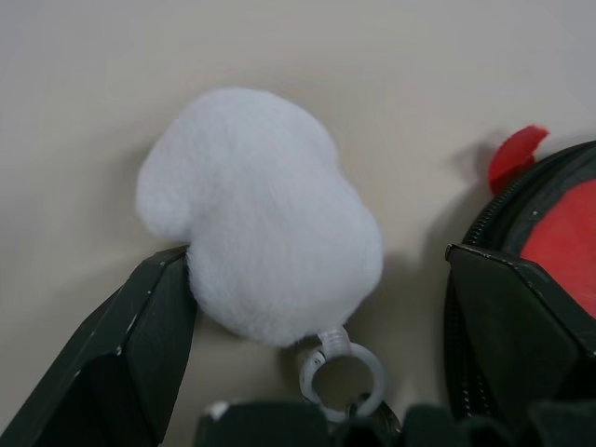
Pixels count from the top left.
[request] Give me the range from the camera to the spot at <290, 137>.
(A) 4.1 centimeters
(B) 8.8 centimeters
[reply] (B)
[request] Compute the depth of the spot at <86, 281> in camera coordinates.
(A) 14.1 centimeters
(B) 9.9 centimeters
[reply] (B)
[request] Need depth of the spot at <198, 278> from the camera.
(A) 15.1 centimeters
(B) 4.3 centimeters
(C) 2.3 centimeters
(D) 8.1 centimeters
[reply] (D)
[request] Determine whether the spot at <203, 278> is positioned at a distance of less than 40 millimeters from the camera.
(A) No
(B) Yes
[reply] (A)
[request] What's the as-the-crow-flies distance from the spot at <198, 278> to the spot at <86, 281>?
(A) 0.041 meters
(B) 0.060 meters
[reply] (A)
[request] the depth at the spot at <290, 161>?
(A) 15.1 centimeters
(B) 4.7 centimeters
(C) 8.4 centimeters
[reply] (C)
